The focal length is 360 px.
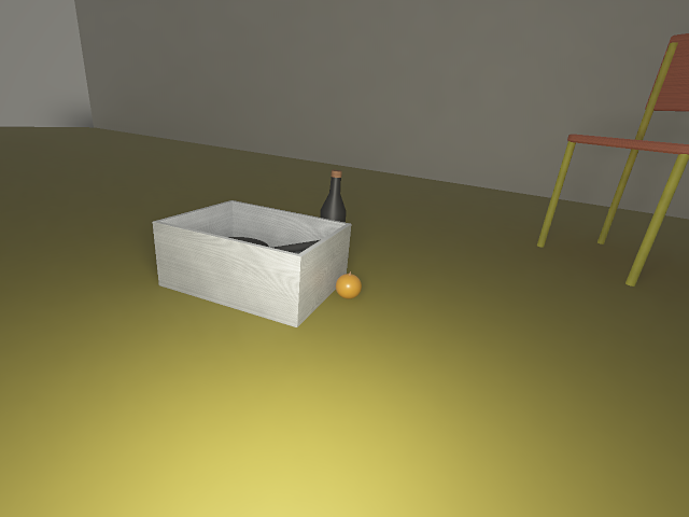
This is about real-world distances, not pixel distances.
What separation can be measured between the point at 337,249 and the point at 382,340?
0.276 meters

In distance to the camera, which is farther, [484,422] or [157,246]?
[157,246]

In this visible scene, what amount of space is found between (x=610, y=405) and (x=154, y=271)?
1.093m

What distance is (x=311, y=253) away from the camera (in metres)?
0.800

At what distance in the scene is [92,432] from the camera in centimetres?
51.8

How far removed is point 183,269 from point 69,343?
26.9 cm

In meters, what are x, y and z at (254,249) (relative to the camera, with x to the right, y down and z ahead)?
(-0.194, -0.020, 0.789)

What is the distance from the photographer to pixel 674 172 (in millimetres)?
1105

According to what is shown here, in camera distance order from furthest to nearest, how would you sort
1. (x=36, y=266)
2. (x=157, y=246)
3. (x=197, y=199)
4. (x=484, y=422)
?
1. (x=197, y=199)
2. (x=36, y=266)
3. (x=157, y=246)
4. (x=484, y=422)

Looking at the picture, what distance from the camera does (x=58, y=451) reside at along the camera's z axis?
486mm

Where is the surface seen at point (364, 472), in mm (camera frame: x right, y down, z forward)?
(27, 292, 499)

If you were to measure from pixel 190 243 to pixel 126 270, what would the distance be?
284 mm

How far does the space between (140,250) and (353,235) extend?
2.484 feet

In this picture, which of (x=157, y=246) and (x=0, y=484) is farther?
(x=157, y=246)

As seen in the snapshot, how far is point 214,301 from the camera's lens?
2.893ft

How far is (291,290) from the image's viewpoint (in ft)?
2.583

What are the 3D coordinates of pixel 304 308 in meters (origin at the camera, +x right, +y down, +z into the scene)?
(-0.091, 0.113, 0.827)

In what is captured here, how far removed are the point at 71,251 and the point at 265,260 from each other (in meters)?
0.704

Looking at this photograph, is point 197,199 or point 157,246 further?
point 197,199

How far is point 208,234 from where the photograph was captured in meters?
0.829

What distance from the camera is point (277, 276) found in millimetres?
789

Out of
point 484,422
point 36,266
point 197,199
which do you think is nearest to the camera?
point 484,422

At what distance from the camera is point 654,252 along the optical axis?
1.645 m
